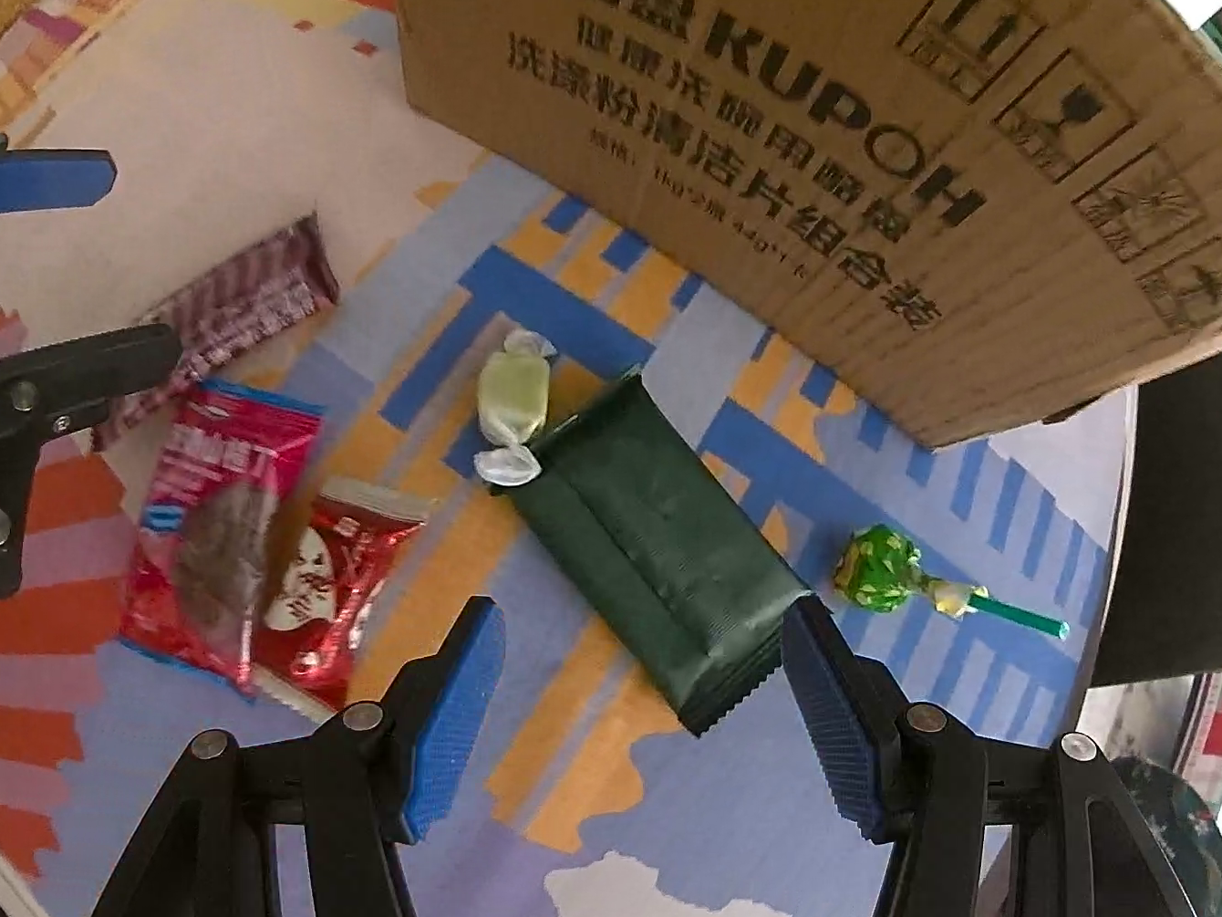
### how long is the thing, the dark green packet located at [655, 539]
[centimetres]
9 cm

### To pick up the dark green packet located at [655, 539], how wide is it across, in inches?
2 in

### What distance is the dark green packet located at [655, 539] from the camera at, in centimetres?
14 cm

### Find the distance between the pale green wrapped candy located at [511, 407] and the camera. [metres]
0.14 m

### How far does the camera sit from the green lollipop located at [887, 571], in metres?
0.14 m

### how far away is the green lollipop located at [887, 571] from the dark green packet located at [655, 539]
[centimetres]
7 cm

